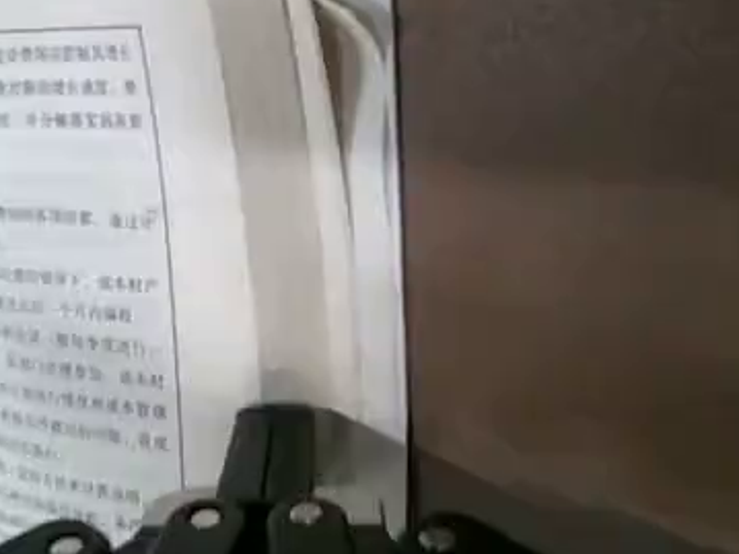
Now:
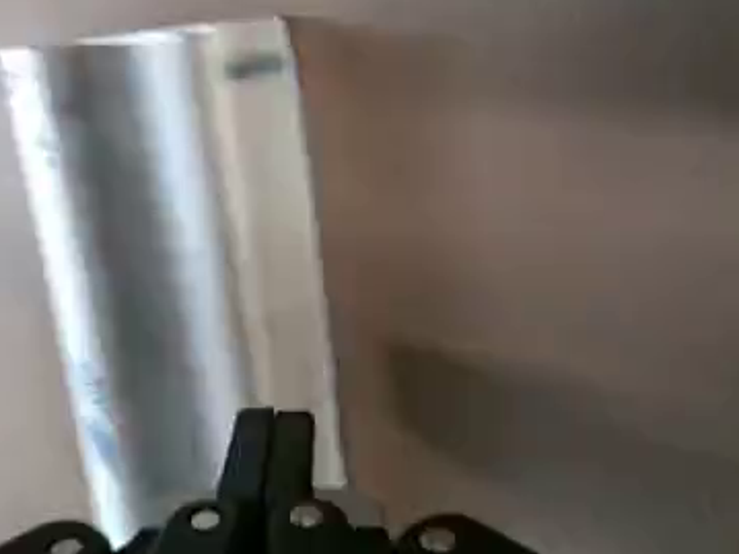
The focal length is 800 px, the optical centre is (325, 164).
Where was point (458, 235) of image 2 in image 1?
[725, 254]
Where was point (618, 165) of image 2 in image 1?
out of view
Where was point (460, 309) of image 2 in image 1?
[704, 376]
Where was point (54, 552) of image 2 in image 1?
on the gripper
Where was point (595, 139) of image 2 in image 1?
out of view
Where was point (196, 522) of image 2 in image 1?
on the gripper
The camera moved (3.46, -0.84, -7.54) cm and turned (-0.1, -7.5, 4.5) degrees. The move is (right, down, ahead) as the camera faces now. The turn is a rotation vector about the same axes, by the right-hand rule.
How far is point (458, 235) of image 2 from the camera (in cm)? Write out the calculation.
In image 1: (725, 254)
Lens distortion: small
Without the rotation = (725, 254) rotated by (0.1, 7.5, -4.5) degrees = (872, 221)
Parallax in x = 872 − 458 = 414 px
Pixels from centre = 872 − 325 = 547 px
Depth = (focal length × move right − pixels from centre × move ahead) / parallax = (800 × 3.46 − 547 × (-7.54)) / 414 = (2768 − (-4124.38)) / 414 = 6892.38 / 414 = 16.6 cm
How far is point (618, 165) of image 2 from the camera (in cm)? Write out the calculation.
In image 1: out of view, so can't triangulate
Depth ≈ 13.2 cm
